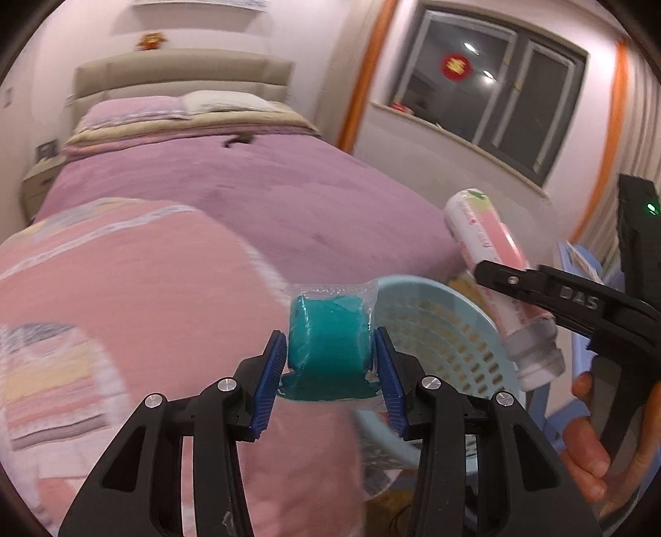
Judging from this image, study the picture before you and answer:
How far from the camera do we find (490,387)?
0.27 meters

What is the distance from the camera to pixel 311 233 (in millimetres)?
674

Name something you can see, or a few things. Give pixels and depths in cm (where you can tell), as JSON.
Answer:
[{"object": "purple cover", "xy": [256, 193], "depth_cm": 76.8}, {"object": "window", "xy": [495, 86]}, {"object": "folded pink quilt", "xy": [123, 298], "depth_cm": 17.4}, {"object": "light blue perforated basket", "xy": [467, 335], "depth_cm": 33.1}, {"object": "nightstand", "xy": [39, 181]}]

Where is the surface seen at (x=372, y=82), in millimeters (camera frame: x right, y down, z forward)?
(369, -1698, 1771)

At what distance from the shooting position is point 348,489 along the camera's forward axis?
12.9 cm

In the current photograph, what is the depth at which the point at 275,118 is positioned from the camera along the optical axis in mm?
1451

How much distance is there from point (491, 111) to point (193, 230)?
200.3 centimetres

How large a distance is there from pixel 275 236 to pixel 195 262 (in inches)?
15.61

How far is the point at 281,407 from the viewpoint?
6.38 inches

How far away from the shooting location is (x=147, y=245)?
223mm

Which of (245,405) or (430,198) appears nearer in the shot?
(245,405)

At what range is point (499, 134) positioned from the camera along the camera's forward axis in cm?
130.2

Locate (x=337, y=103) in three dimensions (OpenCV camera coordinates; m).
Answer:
(0.064, -1.595, 1.998)

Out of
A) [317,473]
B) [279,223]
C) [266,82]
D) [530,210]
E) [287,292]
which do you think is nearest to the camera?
[317,473]

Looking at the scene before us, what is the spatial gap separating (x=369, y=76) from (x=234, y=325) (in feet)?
7.80

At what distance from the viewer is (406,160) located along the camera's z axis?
1.84 m

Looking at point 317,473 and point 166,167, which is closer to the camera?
point 317,473

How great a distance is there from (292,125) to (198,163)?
942mm
